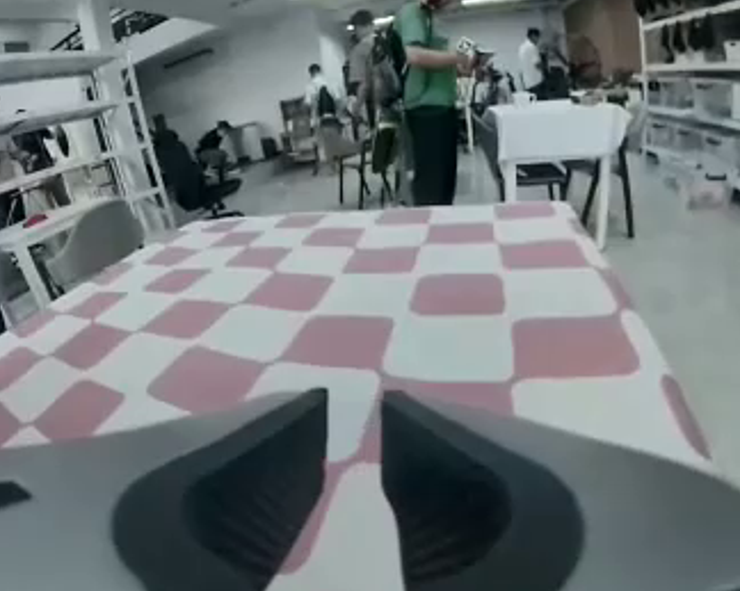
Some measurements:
is pixel (78, 263) nearer to camera compared to pixel (542, 10)
Return a boolean. True
distance from camera to pixel (298, 286)? No need to be exact. Write numbers in words. Thirty-eight centimetres.
How far do you reckon pixel (298, 286) is from pixel (430, 165)? No need to be exact. Write numbers in words. One hundred fifty-nine centimetres.
Next, the distance between pixel (284, 373) and pixel (476, 304). No need to be exact. Write numbers in words. Seventeen centimetres.
Range to pixel (508, 33)? No need to be exact. Write numbers in words. Four hundred fifty-five centimetres.
Which lies at a shorter distance from the camera: pixel (430, 165) or pixel (284, 373)? Pixel (284, 373).
In this picture, how far from the camera is pixel (476, 304)? No need to be exact. Write numbers in words. Thirty centimetres.
